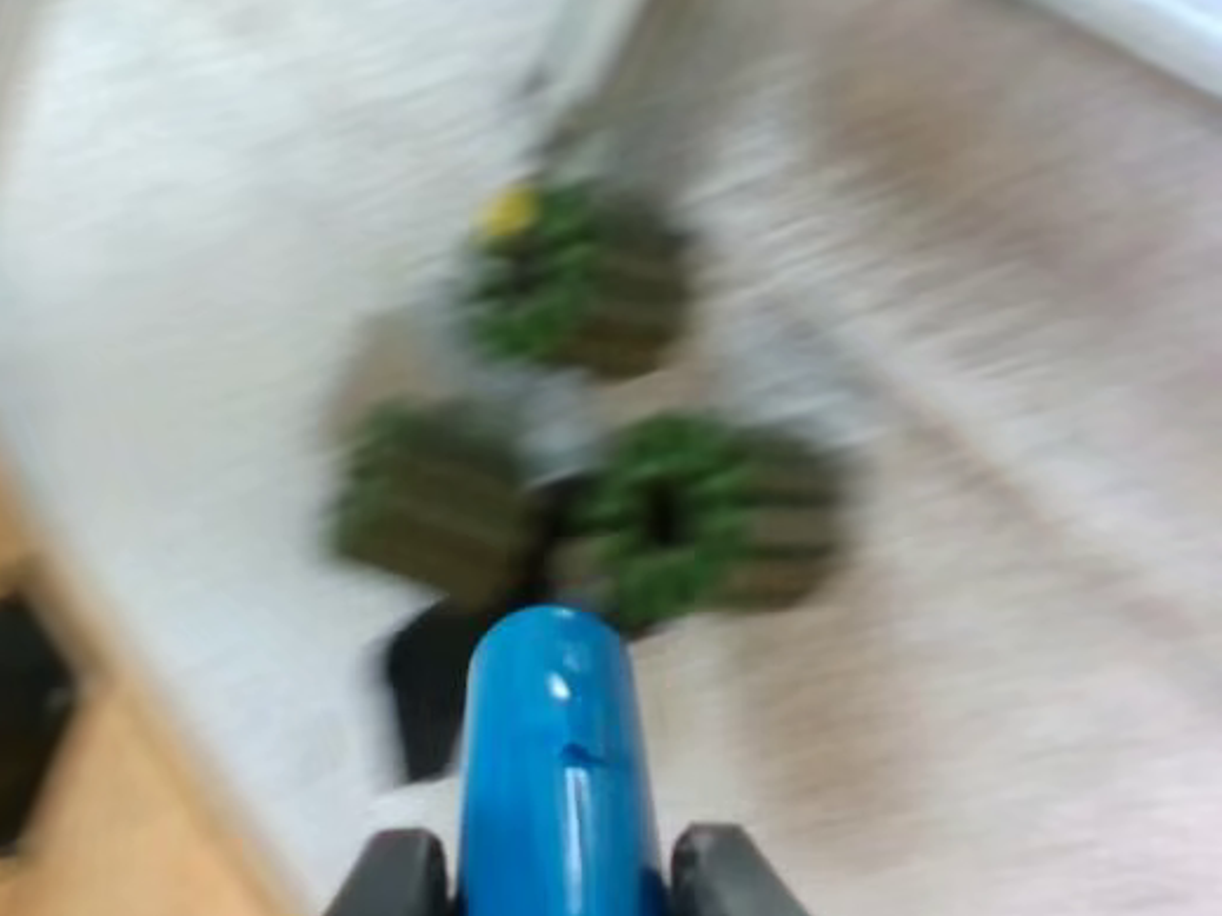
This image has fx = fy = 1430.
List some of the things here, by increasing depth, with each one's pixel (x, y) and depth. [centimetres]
1. small green potted plant: [683, 514], 28.1 cm
2. small green potted plant: [566, 274], 30.5 cm
3. black plastic object: [424, 672], 37.0 cm

